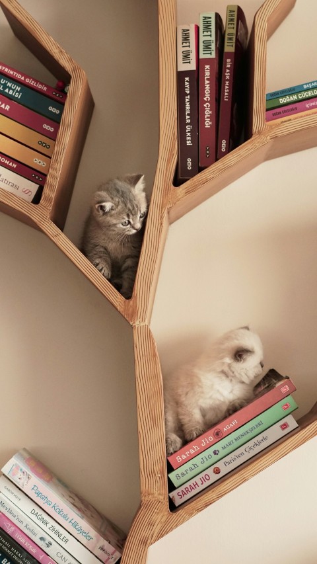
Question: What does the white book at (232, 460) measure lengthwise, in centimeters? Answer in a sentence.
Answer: The estimated length of the white book at (232, 460) is 20.0 centimeters.

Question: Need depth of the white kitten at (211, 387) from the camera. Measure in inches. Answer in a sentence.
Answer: Seen from the camera, the white kitten at (211, 387) lies at a depth of 41.9 inches.

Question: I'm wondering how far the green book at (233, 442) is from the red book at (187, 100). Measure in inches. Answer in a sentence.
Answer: The Euclidean distance from the red book at (187, 100) to the green book at (233, 442) measures 19.4 inches.

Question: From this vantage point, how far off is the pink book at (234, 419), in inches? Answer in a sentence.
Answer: From the viewpoint of this photo, the pink book at (234, 419) is 40.2 inches away.

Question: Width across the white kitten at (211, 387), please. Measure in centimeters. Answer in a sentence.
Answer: The white kitten at (211, 387) is approximately 9.5 centimeters in width.

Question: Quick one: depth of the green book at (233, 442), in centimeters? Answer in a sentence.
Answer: The green book at (233, 442) appears at a camera distance of 102.2 centimeters.

